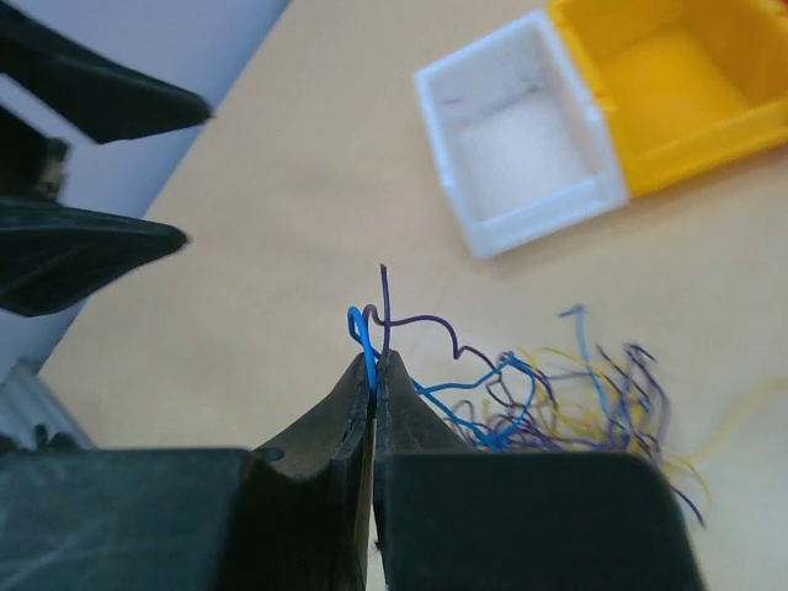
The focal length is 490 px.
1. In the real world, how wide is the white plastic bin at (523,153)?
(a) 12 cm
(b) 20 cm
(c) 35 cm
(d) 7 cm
(a)
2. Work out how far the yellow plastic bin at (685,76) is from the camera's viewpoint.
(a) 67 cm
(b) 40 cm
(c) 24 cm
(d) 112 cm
(b)
